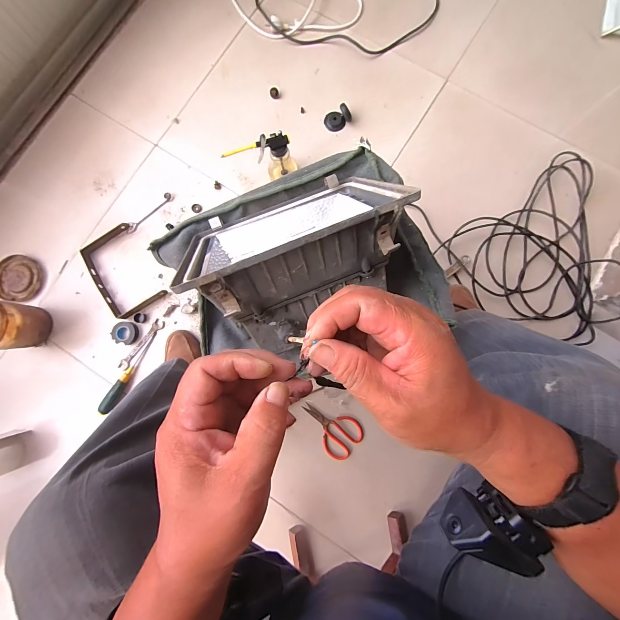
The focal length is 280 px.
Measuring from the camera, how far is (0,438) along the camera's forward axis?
26.12 inches

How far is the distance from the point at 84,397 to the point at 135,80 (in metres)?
0.877

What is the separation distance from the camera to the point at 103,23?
0.791 meters

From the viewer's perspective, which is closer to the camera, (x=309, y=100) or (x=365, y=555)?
(x=365, y=555)

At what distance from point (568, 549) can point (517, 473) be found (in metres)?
0.074

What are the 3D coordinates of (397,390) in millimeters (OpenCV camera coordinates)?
(51, 46, 163)

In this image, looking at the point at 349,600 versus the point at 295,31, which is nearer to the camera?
the point at 349,600

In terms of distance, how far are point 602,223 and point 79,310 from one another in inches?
53.63

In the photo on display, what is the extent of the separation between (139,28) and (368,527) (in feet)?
4.746

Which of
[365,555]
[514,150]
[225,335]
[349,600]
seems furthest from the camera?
[514,150]

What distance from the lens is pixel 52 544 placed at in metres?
0.234

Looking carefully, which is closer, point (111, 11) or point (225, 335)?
point (225, 335)

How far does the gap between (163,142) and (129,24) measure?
0.368m

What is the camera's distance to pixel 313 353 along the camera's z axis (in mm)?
172

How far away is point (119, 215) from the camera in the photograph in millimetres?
744

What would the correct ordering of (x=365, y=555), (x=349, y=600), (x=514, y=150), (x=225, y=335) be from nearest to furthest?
(x=349, y=600) → (x=225, y=335) → (x=365, y=555) → (x=514, y=150)

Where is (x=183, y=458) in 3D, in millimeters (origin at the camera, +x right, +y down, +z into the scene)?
(-70, 82, 157)

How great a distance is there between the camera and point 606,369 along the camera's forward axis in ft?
0.852

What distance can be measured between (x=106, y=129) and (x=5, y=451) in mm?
855

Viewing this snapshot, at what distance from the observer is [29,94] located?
0.751 metres

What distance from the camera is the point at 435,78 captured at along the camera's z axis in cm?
78.4

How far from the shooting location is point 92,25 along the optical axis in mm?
784

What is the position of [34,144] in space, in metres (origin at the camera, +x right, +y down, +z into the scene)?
(-0.752, -0.451, 0.774)
